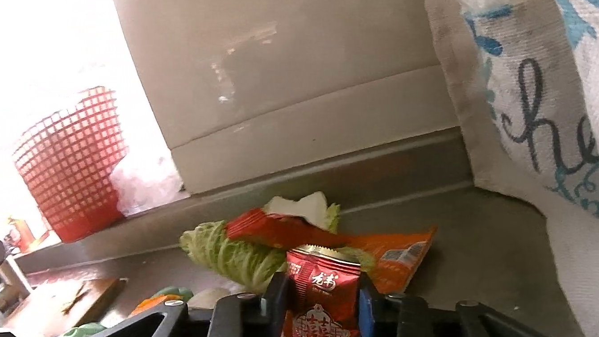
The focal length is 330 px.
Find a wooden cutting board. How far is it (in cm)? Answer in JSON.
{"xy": [56, 306], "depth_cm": 28.7}
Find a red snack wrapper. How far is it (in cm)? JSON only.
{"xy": [282, 231], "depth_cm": 19.2}
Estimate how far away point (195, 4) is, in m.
0.261
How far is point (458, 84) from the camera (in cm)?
21.3
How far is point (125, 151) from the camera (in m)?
0.388
